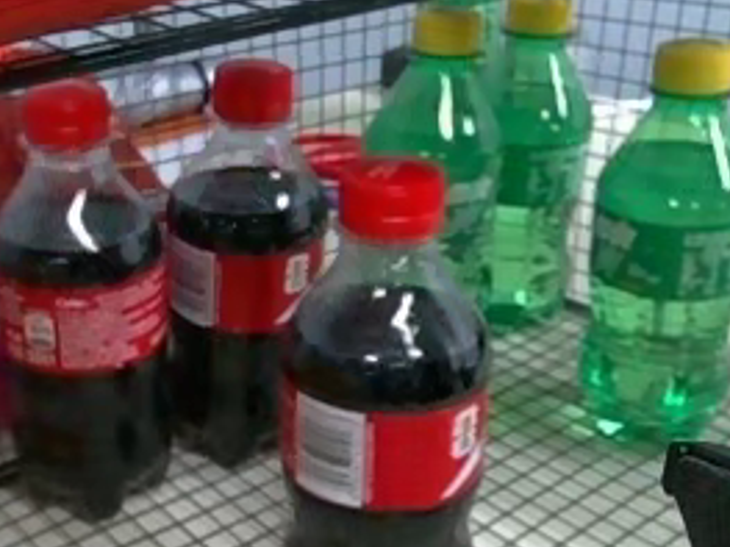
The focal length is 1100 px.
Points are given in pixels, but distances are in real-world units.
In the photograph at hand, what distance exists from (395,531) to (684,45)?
8.18 inches

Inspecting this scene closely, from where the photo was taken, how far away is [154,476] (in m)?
0.39

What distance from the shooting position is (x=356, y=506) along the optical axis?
30.4 centimetres

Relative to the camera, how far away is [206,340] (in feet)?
1.28

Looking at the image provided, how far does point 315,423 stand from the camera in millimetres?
301

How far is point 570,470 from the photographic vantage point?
0.43 meters

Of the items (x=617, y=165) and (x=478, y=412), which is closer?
(x=478, y=412)

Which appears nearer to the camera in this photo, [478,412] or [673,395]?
[478,412]

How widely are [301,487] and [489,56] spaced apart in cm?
23.9

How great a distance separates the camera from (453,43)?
453 mm

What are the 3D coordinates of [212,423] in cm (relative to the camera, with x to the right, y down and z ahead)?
(-5.8, 5.8, 41.2)

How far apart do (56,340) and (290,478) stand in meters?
0.09

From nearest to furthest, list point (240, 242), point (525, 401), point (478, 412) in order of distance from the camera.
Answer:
point (478, 412) → point (240, 242) → point (525, 401)

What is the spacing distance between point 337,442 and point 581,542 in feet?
0.45

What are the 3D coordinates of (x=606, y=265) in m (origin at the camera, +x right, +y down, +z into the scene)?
(0.088, -0.002, 0.424)

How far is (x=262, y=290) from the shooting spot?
0.38 meters

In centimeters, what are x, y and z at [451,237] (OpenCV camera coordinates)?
(3.3, -1.4, 45.2)

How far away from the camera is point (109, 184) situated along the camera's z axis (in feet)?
1.16

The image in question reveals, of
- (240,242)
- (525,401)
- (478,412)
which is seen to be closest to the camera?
(478,412)

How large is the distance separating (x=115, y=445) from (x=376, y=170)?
0.14 metres

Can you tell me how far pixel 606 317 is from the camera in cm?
43.2

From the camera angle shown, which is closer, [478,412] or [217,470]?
[478,412]

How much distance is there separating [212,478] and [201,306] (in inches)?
2.88
